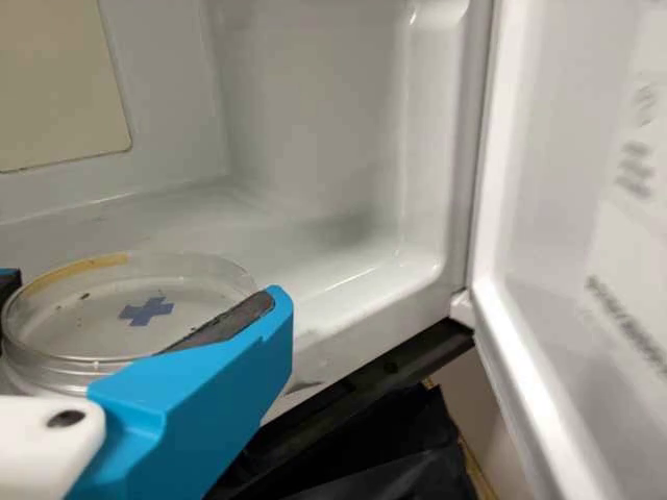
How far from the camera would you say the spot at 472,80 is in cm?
22.9 cm.
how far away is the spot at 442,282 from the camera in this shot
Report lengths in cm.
Maybe 27.5 cm.
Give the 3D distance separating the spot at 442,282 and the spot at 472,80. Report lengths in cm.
I get 11.1 cm.
